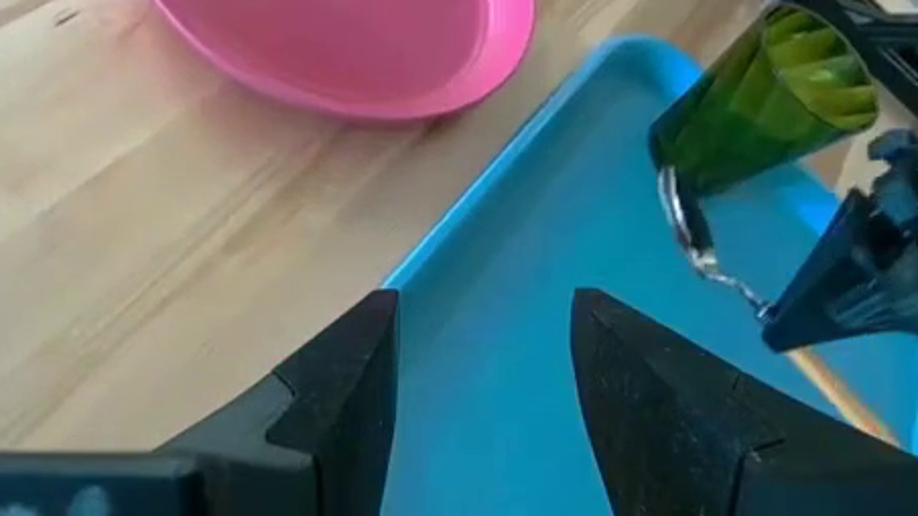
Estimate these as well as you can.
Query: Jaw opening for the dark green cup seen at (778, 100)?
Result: 3.0 inches
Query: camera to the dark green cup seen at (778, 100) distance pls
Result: 14.6 inches
